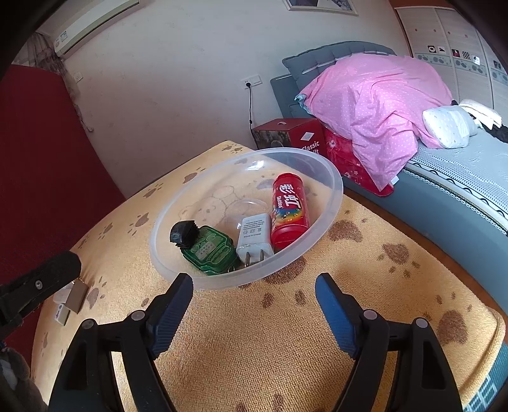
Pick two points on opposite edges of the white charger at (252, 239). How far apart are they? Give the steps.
True size ~ 2.8 cm
Edge pixels: (238, 241), (270, 238)
Size in the image = sqrt((270 - 238)**2 + (241 - 238)**2) = 32 px
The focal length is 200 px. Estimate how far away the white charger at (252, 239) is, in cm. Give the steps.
Distance = focal length * true size / size in the image = 200 * 2.8 / 32 = 17.5 cm
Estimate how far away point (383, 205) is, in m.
0.991
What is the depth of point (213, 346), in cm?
12.6
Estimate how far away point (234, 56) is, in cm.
115.7
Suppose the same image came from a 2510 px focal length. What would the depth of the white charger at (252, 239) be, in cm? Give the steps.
Distance = focal length * true size / size in the image = 2510 * 2.8 / 32 = 219.6 cm
